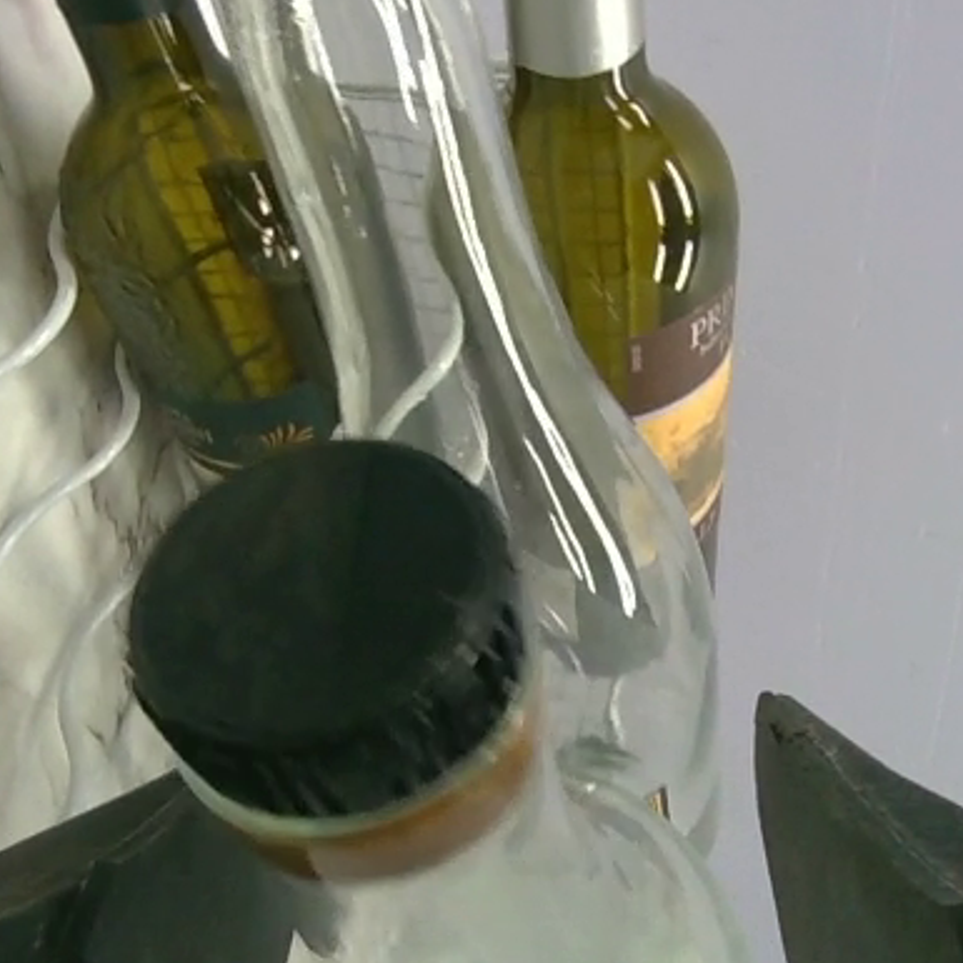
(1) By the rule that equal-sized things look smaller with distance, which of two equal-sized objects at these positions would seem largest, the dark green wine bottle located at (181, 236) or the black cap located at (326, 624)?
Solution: The black cap.
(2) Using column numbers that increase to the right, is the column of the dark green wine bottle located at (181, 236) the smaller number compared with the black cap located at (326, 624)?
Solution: Yes.
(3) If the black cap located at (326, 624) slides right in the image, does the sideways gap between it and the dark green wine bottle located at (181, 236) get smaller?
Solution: No.
